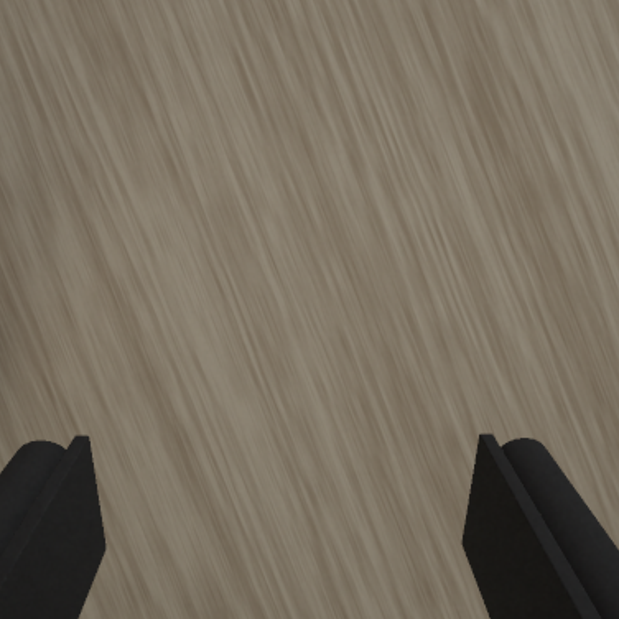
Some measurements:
hmm, the point at (58,249)... left of my hand or right? Reply in plain English. Answer: From what I can see, left.
How far to go forward till I'm level with the point at (58,249)? Reply in plain English. Answer: About 150 mm.
